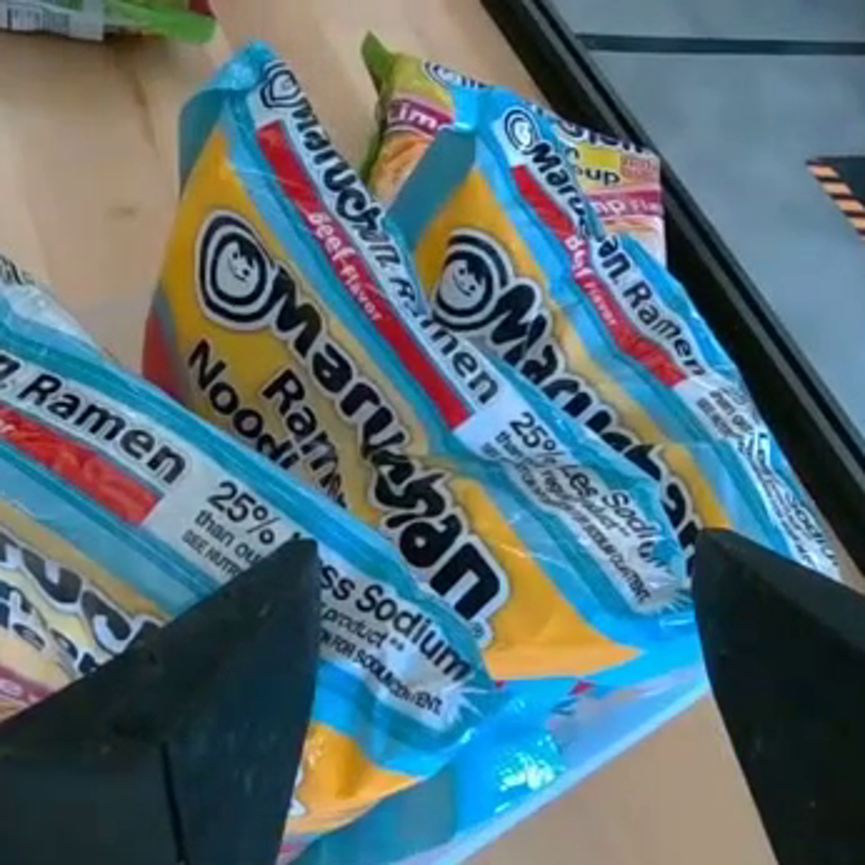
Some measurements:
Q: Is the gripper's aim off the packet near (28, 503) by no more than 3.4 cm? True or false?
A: false
